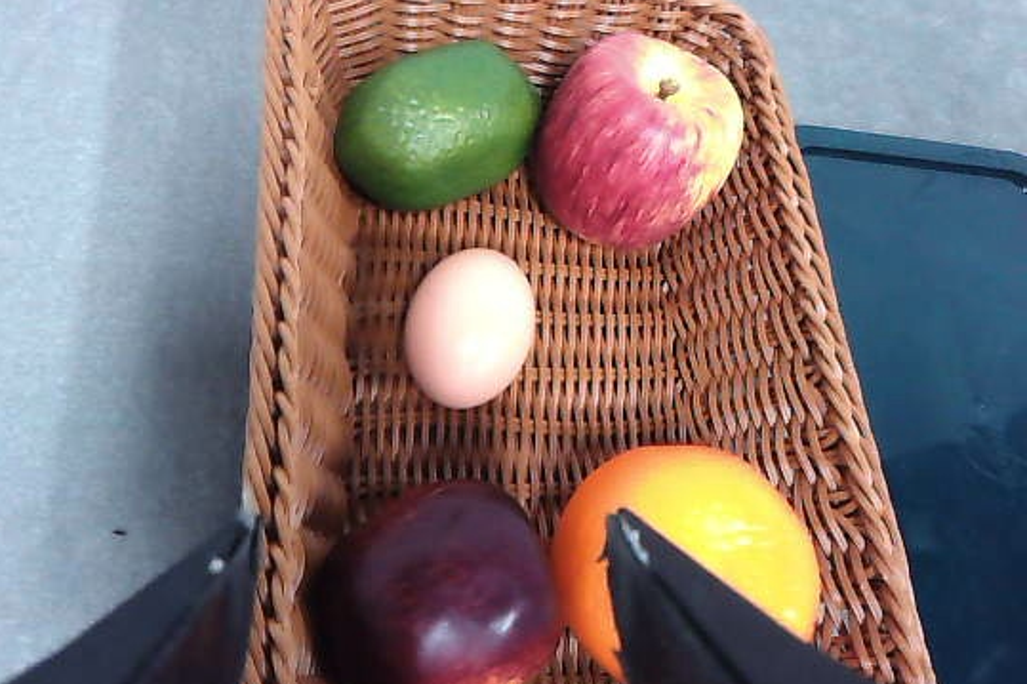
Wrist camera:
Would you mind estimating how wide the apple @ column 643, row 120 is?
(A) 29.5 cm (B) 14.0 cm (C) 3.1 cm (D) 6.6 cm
(D)

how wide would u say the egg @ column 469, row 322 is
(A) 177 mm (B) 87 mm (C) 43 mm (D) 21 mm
(C)

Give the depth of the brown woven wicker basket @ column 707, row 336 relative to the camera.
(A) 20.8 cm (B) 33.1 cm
(B)

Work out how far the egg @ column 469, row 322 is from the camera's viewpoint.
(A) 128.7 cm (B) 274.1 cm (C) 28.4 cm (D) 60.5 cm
(C)

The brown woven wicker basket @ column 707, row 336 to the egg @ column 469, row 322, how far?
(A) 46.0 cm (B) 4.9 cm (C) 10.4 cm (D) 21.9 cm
(C)

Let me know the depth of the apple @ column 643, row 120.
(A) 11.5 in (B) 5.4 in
(A)

